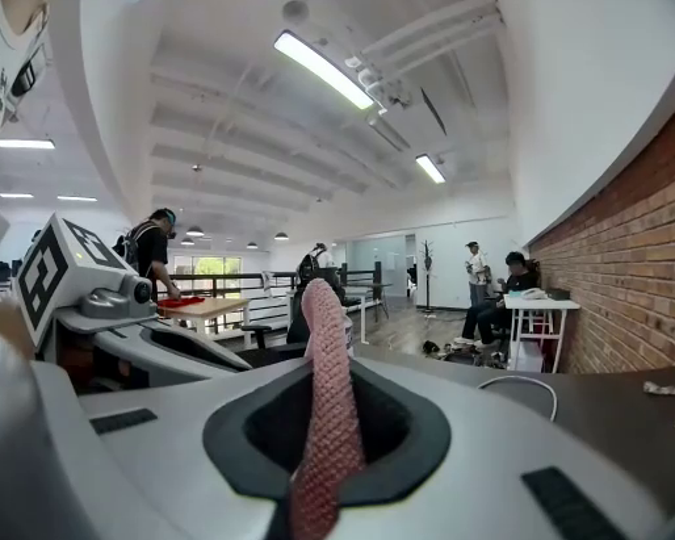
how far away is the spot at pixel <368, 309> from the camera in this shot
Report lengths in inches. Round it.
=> 204
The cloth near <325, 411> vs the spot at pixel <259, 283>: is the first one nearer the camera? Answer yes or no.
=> Yes
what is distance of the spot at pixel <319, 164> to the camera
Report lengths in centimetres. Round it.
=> 432
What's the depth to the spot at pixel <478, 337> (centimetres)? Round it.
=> 255
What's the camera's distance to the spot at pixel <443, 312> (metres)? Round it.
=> 4.61
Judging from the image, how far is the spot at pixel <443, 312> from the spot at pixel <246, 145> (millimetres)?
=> 5707
